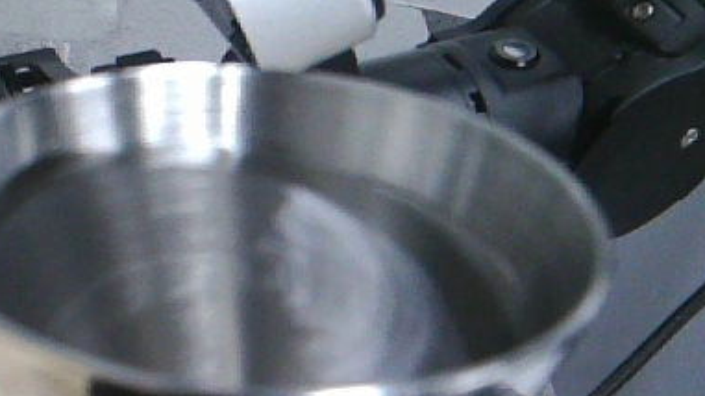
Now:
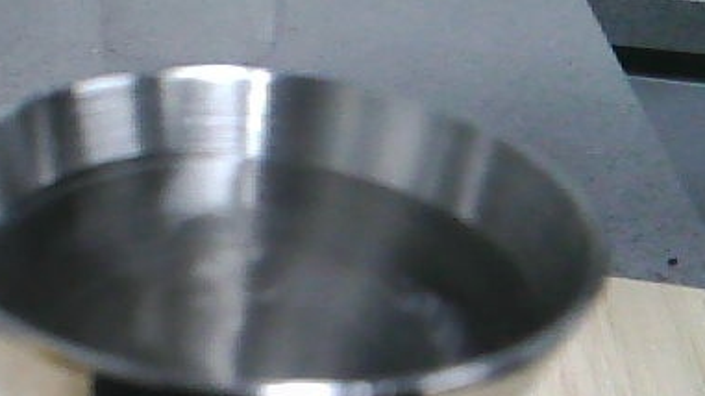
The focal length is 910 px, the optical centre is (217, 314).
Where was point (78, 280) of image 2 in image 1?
moved
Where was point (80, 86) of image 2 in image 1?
moved
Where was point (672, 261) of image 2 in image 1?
hidden
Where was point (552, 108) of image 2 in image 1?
hidden
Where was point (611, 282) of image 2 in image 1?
hidden
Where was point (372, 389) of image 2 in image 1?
moved
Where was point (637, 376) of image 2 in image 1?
out of view
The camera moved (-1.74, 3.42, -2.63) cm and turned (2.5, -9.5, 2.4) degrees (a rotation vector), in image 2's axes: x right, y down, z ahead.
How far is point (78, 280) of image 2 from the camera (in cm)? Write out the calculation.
Same point in image 1: it moved, so can't triangulate
Depth by eye ≈ 10.2 cm
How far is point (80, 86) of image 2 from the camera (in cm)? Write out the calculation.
Same point in image 1: it moved, so can't triangulate
Depth by eye ≈ 9.9 cm
